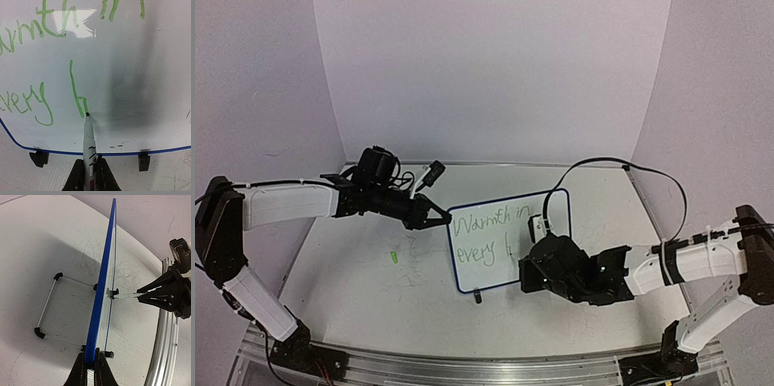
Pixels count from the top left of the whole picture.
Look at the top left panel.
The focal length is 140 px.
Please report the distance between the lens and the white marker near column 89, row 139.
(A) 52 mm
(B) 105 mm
(B) 105 mm
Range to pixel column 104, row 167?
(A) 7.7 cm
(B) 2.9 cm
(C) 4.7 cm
(A) 7.7 cm
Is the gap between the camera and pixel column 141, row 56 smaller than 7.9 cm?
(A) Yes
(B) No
(B) No
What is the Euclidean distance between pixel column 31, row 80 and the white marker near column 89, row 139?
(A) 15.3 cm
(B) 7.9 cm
(B) 7.9 cm
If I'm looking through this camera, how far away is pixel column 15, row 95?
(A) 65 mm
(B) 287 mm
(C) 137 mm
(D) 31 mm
(C) 137 mm
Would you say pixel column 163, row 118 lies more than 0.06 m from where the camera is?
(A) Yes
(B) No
(A) Yes
